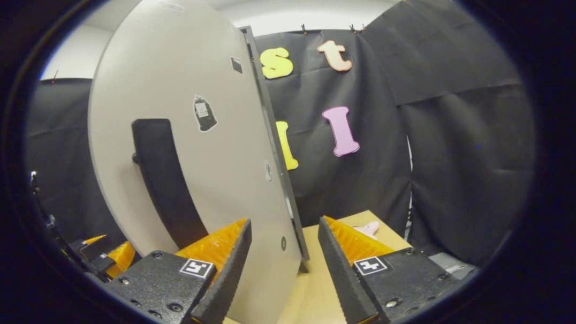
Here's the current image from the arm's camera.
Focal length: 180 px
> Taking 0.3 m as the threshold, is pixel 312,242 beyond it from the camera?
Yes
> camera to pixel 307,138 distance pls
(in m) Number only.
0.980
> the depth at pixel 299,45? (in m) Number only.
0.890
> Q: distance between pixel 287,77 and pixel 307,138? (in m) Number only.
0.444
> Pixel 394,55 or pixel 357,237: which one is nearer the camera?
pixel 357,237
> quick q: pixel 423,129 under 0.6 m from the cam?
No
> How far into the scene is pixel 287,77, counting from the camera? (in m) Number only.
0.931
